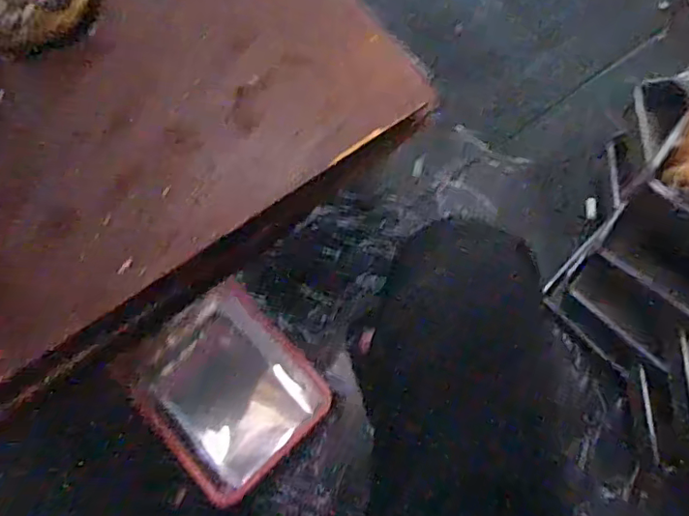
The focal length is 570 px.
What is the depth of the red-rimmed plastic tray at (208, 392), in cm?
75.7
